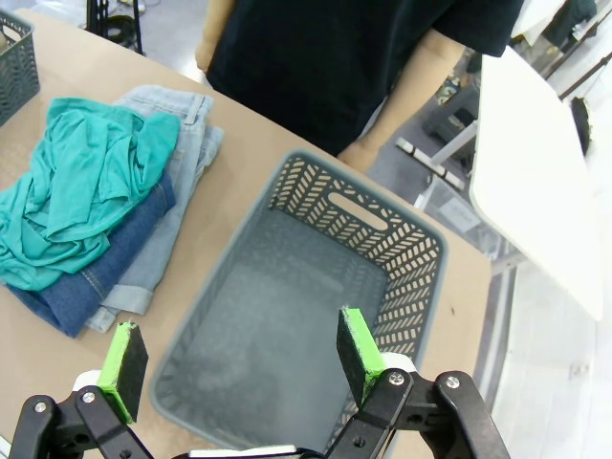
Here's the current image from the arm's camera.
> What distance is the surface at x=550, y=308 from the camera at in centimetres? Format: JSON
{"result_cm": 142.6}
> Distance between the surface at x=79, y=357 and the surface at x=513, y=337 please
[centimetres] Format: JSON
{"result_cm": 189.2}
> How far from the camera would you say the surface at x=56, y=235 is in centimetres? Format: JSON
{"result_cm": 28.7}
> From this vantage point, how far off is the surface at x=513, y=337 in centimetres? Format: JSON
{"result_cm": 157.1}
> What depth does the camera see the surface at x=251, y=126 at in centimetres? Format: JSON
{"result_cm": 52.5}
